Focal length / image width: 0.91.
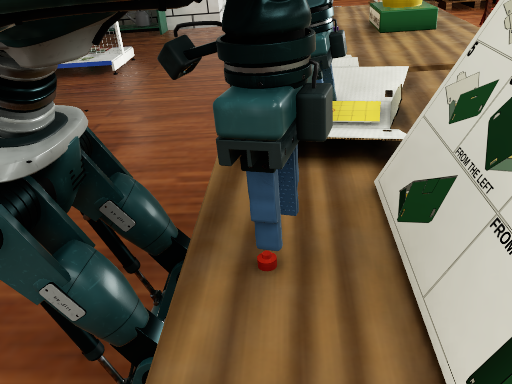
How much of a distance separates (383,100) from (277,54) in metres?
0.559

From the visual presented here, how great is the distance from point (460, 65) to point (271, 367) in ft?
1.139

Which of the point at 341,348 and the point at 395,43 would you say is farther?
the point at 395,43

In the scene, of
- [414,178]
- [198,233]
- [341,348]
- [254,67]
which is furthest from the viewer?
[198,233]

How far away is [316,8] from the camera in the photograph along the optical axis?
68.4 cm

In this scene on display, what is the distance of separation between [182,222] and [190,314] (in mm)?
1804

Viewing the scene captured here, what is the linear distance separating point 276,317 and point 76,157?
1.943 ft

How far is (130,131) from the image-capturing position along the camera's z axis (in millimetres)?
3303

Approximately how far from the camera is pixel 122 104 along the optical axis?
389.7 centimetres

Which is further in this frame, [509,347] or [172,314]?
[172,314]

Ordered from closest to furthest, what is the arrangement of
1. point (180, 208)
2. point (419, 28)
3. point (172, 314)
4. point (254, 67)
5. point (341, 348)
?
point (254, 67), point (341, 348), point (172, 314), point (419, 28), point (180, 208)

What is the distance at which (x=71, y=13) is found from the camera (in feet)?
0.908

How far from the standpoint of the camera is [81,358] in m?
1.485

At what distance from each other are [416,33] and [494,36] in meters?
0.959

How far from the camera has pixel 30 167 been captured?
2.346ft

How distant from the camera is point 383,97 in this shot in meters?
0.824

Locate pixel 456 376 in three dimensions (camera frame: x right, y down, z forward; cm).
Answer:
(12.7, 11.7, 29.7)

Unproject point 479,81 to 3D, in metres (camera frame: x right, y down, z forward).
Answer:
(0.202, -0.100, 0.422)

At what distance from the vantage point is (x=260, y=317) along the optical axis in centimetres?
37.6

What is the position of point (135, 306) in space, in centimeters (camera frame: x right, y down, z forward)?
(-20.9, 19.8, 80.9)

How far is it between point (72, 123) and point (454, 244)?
0.697 m

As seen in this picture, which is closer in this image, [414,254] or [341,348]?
[341,348]

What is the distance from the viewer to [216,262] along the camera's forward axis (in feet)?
1.459
